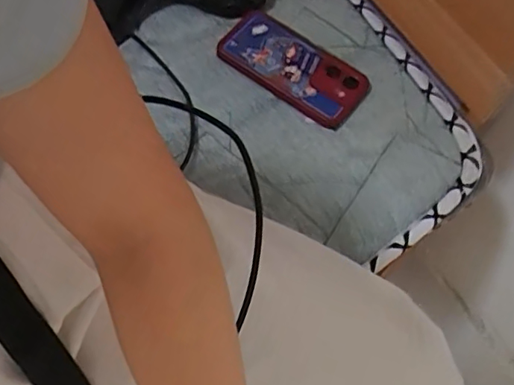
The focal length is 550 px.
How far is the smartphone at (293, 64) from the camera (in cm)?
61.5
